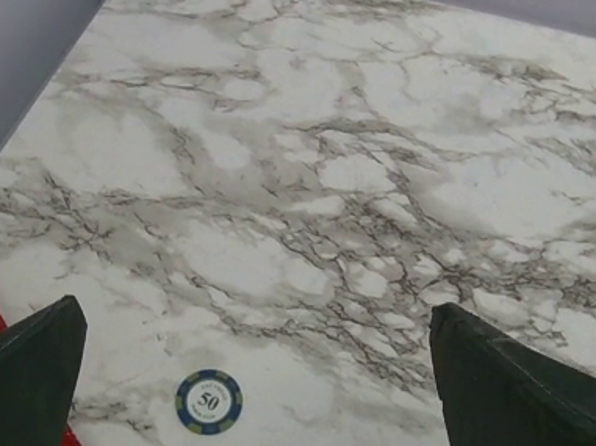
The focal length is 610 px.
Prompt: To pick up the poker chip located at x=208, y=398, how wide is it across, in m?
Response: 0.039 metres

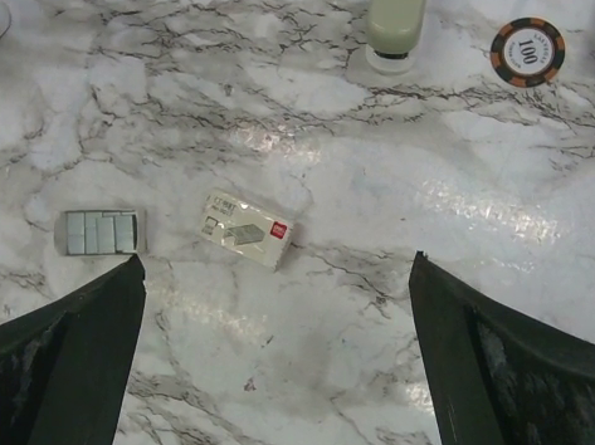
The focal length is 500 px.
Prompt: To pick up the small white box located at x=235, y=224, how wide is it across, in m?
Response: 0.029 metres

